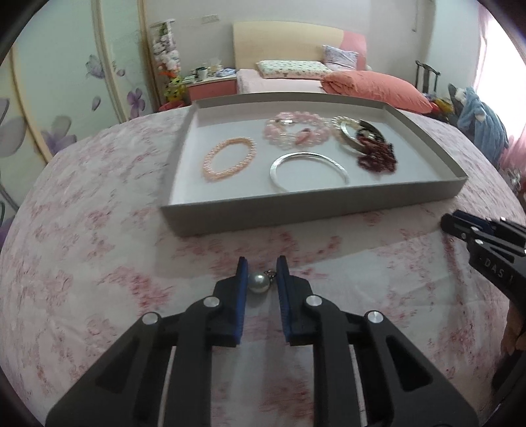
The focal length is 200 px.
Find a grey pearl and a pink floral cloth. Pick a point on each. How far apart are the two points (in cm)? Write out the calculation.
Grey pearl: at (258, 280), depth ≈ 11.8 cm
Pink floral cloth: at (92, 257), depth ≈ 12.8 cm
Gap in the image plane ≈ 14.7 cm
Depth gap = 12.8 - 11.8 = 1.0 cm
Distance = √(gap in the image plane² + depth gap²) = √(14.7² + 1.0²) = 14.7 cm
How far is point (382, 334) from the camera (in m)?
0.052
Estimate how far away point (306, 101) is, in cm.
26.5
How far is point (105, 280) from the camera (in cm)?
11.6
